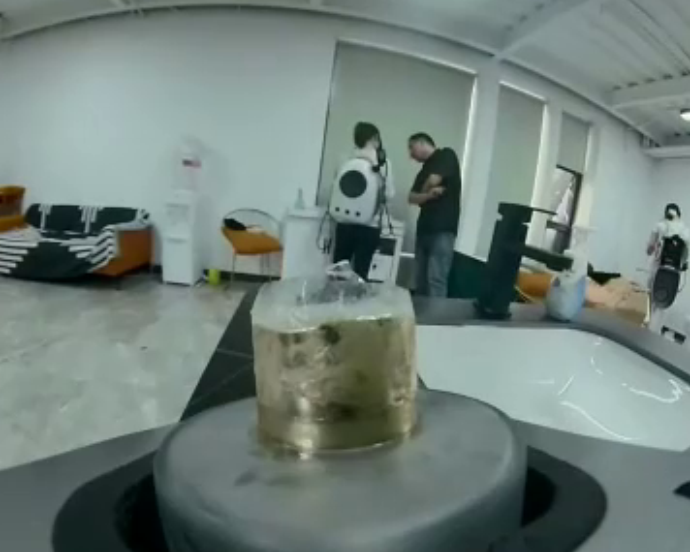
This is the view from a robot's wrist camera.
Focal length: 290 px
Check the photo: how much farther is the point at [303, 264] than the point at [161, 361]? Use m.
0.95 m

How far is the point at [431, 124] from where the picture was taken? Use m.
2.86 m

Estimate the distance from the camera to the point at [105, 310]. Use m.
1.82 m

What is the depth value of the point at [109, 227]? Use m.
2.00 m

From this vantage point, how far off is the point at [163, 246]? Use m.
2.45 m

